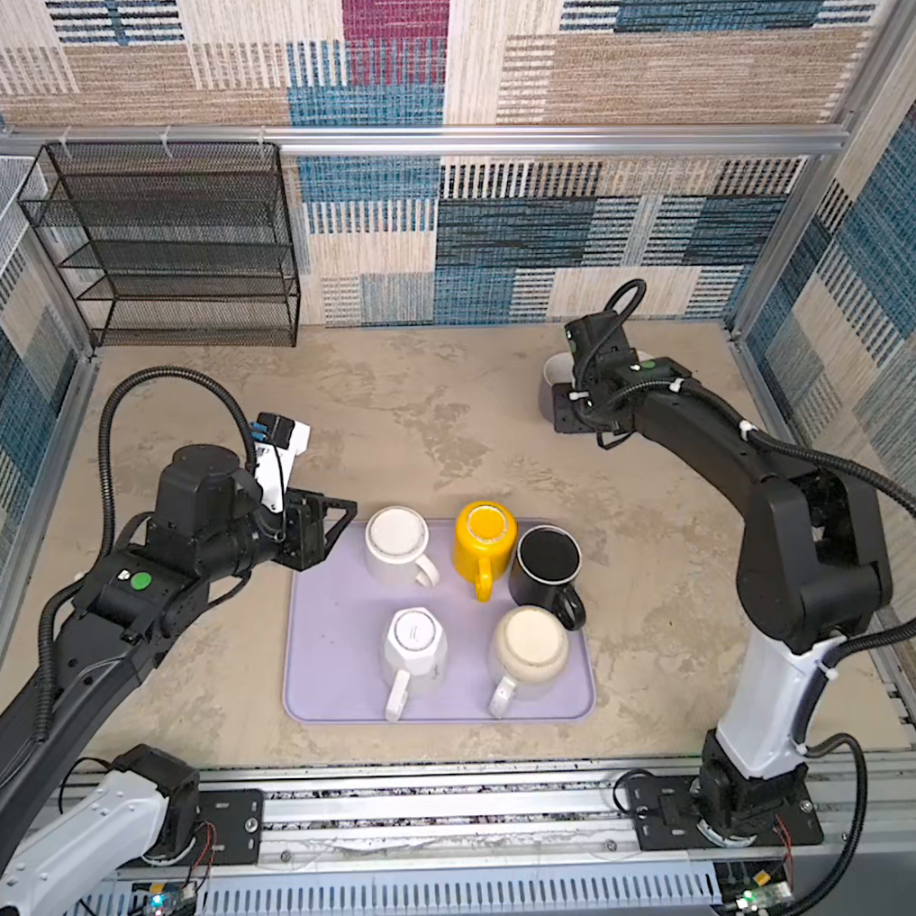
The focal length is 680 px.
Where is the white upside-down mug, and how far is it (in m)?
(395, 539), 0.886 m
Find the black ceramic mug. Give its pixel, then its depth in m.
(548, 557), 0.848 m
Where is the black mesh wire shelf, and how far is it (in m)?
(157, 243), 1.126 m
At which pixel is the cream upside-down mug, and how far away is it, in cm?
(530, 643), 78.8 cm
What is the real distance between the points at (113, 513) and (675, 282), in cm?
101.2
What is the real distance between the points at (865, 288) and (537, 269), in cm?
47.5
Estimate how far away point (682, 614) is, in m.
0.904
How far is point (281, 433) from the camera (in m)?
0.659
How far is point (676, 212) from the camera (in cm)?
110.4
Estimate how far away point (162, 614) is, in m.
0.523
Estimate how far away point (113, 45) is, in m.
0.871
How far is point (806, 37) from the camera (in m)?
0.885
